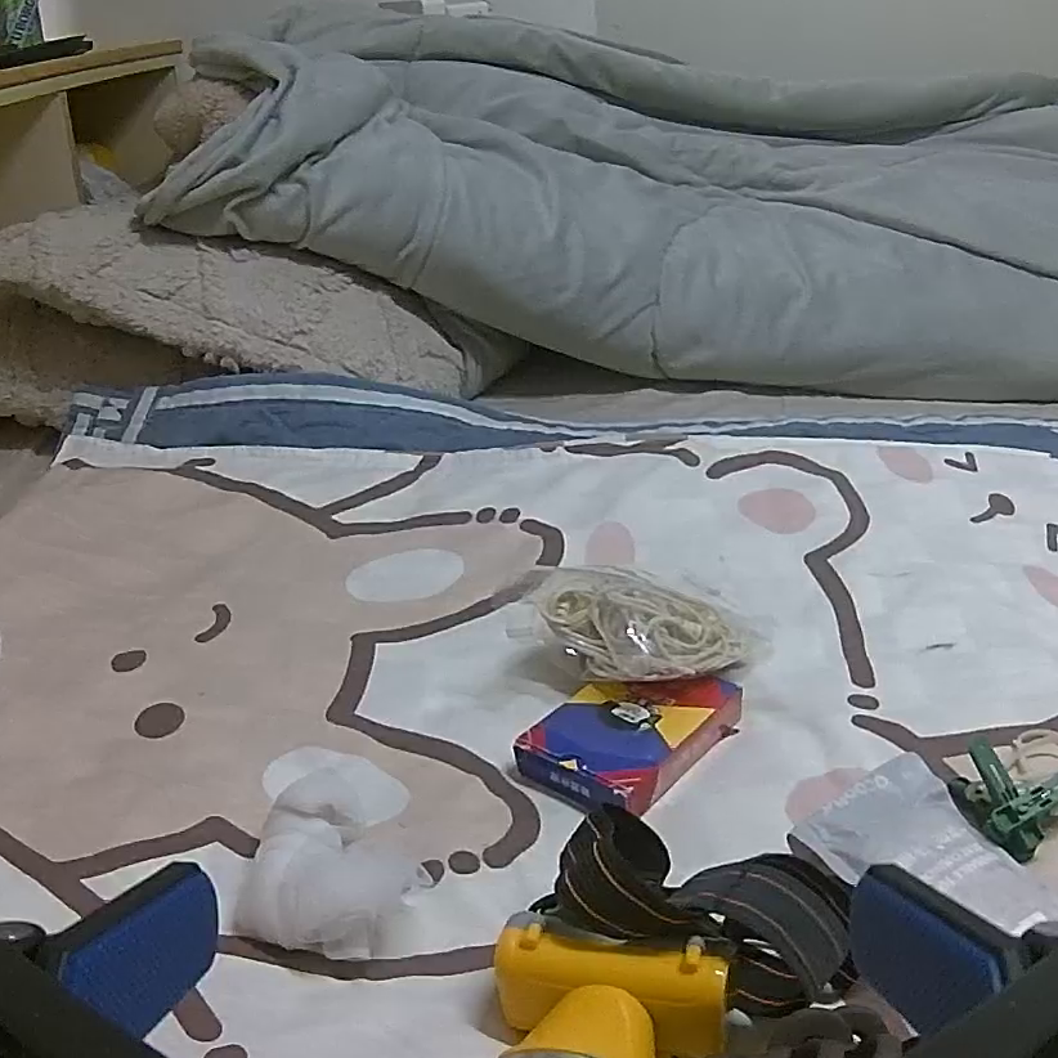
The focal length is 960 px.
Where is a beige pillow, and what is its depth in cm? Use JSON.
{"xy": [124, 313], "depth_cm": 61.3}
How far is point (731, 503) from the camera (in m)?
0.55
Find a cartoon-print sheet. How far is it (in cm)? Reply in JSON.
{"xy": [124, 610], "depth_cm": 48.2}
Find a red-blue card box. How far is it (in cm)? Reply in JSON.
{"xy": [626, 731], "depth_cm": 40.0}
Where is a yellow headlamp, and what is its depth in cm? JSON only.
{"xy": [601, 1011], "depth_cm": 26.2}
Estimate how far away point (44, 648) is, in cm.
44.6
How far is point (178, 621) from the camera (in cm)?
48.6
